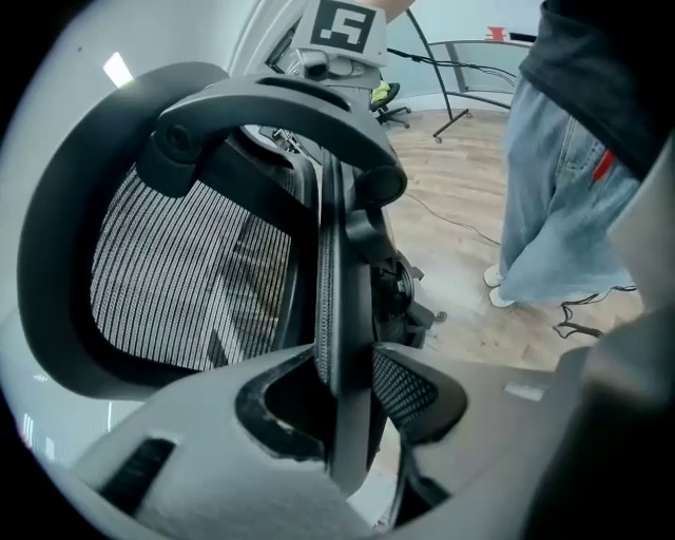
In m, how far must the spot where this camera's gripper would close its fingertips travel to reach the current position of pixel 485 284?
0.986

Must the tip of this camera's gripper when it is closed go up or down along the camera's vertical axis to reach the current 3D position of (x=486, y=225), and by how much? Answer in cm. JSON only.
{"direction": "up", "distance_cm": 31.8}

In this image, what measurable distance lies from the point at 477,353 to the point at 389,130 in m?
2.320

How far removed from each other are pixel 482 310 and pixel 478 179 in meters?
0.904

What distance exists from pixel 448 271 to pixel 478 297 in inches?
8.94

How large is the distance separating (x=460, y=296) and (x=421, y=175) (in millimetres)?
998

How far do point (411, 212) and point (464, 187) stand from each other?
1.430ft

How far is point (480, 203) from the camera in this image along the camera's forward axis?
2.640 feet

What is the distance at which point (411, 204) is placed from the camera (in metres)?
1.115

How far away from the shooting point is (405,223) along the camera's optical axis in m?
1.111

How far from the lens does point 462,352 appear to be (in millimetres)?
671

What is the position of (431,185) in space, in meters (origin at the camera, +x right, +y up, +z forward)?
(0.706, 0.644, 1.051)

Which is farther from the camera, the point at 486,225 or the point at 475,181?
the point at 475,181

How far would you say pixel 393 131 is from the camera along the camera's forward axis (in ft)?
4.868

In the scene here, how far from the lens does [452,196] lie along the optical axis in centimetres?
93.3

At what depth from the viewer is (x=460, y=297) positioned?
765 mm

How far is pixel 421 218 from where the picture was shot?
1039 mm

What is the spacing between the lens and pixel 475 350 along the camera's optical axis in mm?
634

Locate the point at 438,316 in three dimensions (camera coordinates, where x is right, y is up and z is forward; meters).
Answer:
(0.559, -0.280, 0.808)

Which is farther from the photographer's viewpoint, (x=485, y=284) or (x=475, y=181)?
(x=475, y=181)

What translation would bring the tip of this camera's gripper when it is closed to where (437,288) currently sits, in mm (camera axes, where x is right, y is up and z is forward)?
(566, -68, 749)

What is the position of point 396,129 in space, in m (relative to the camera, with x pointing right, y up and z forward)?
(0.657, 1.652, 1.475)

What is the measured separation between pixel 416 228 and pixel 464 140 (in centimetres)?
99.4
